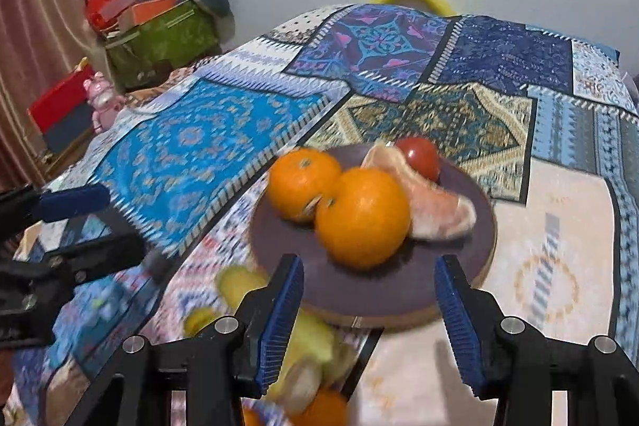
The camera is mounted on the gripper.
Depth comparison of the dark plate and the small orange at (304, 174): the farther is the small orange.
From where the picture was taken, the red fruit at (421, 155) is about 0.27 m away.
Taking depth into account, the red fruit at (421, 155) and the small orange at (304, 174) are 0.10 m apart.
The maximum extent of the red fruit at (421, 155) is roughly 0.04 m.
